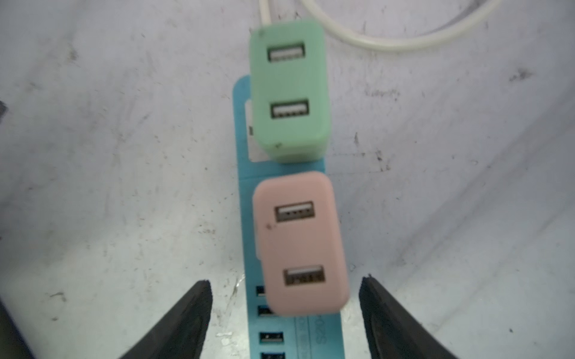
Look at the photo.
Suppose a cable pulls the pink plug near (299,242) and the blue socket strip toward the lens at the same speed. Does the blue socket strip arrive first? no
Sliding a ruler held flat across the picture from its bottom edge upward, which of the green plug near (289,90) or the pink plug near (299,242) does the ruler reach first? the pink plug
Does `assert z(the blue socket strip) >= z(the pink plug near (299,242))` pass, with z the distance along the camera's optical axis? yes
